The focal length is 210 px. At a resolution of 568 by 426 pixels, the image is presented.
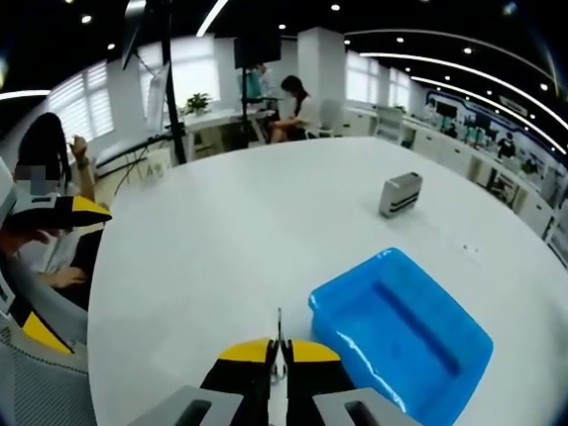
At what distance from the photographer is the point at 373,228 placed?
12.76 inches

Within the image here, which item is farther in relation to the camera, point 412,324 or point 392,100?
point 392,100

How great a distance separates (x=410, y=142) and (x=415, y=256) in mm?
2841

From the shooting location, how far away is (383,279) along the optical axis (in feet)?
0.70

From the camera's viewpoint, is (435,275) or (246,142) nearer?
(435,275)

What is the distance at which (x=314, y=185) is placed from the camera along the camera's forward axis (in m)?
0.45

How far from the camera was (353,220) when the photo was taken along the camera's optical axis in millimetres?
342

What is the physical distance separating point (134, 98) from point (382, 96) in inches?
239.51

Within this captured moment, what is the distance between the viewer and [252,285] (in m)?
0.23

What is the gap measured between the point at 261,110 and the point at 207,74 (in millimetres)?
2336

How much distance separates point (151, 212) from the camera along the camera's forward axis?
14.57 inches

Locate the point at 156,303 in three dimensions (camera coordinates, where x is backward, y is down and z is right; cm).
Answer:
(-19.9, 10.4, -15.2)

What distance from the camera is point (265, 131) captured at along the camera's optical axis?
7.053 ft

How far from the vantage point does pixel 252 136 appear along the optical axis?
223.8 centimetres

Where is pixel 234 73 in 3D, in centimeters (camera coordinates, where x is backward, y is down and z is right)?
(-352.9, -288.4, -96.6)

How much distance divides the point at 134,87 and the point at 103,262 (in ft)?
14.84

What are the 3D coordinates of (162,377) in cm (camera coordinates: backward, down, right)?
(-12.6, 15.1, -11.5)

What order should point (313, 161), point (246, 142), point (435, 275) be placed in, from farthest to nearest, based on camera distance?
1. point (246, 142)
2. point (313, 161)
3. point (435, 275)

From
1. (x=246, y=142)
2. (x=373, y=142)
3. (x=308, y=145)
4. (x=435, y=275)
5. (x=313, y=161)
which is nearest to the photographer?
(x=435, y=275)

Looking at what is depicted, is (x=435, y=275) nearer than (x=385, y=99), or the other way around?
(x=435, y=275)

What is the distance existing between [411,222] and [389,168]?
29.2cm

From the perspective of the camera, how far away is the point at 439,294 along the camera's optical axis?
15.4 centimetres

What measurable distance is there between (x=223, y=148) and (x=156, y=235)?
2.46 meters
